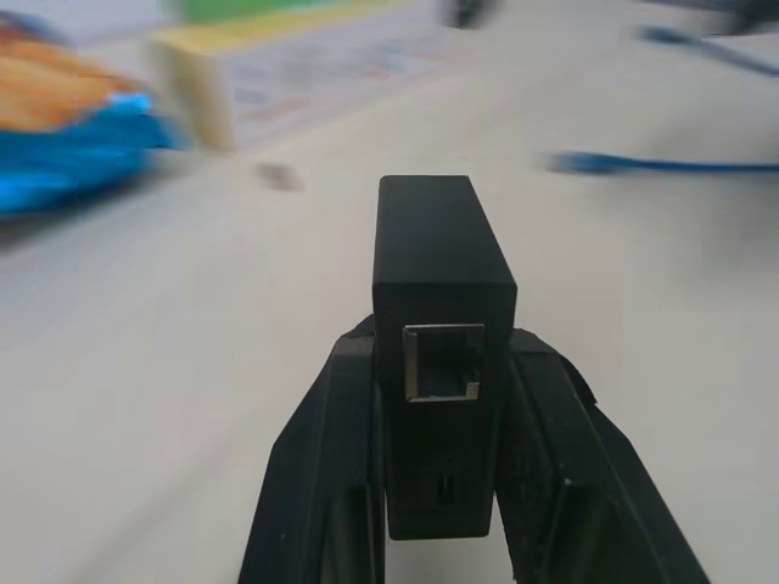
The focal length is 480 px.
The width across the small black box works out to 1.9 cm.
The true length of the small black box, not its pixel size, is 7.0 cm.
